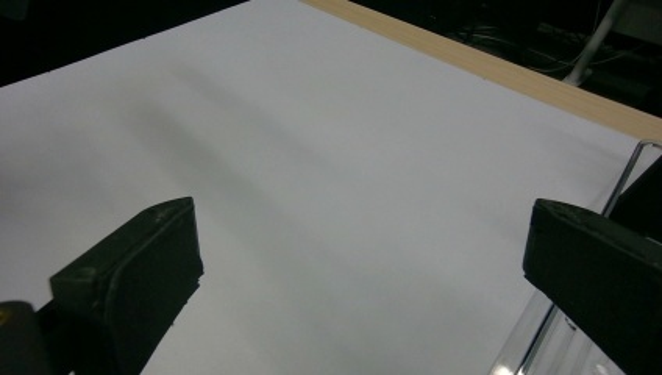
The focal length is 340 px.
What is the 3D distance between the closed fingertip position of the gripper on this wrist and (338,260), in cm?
15.0

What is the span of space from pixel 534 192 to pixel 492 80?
0.212 m

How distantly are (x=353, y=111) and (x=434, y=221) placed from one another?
6.17 inches

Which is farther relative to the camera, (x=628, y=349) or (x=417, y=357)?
(x=417, y=357)

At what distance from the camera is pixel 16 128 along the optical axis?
361 millimetres

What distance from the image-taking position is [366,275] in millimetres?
246

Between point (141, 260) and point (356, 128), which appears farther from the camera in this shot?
point (356, 128)

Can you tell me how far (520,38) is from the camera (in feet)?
5.209

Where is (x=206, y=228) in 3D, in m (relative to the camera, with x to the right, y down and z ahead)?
(-0.100, 0.034, 0.275)

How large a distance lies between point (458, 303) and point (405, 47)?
0.352 metres

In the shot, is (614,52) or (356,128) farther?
(614,52)

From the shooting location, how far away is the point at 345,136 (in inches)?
13.56

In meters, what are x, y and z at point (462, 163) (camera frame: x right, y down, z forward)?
(0.124, -0.022, 0.317)

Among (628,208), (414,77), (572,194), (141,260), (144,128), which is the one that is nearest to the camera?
(141,260)

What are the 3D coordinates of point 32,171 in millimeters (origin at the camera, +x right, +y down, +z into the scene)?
(-284, -15, 320)

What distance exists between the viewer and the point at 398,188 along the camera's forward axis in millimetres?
299

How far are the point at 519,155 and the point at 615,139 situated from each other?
0.104 meters

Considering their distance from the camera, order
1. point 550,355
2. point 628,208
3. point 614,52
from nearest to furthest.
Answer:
point 550,355 < point 628,208 < point 614,52

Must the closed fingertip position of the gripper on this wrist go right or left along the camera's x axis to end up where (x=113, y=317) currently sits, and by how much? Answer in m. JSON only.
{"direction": "left", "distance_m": 0.045}

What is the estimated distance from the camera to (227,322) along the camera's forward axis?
226 mm

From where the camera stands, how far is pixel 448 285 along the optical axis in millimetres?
240

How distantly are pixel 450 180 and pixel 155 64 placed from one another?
393 mm

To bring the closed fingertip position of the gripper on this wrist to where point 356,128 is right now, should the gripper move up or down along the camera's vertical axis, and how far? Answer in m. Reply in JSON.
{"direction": "up", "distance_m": 0.066}

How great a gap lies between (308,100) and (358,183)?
134mm

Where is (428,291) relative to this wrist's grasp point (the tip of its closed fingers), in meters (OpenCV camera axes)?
(0.060, 0.067, 0.125)

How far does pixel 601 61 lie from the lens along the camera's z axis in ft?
5.118

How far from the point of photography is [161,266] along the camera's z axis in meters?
0.069
